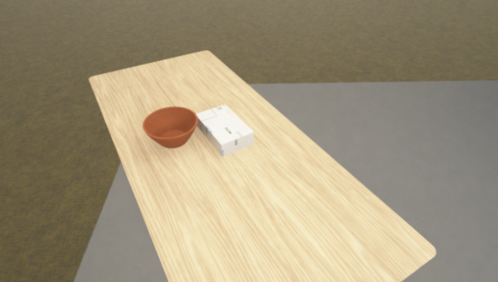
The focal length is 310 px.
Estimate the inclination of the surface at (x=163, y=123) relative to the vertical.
approximately 30°
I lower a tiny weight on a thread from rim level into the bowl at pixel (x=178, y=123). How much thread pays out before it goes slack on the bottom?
approximately 4 cm
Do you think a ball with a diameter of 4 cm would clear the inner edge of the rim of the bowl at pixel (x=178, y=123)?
yep
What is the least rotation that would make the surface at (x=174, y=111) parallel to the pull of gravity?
approximately 23°
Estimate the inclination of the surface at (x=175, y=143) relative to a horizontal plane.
approximately 61°
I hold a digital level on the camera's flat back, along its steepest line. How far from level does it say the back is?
approximately 50°
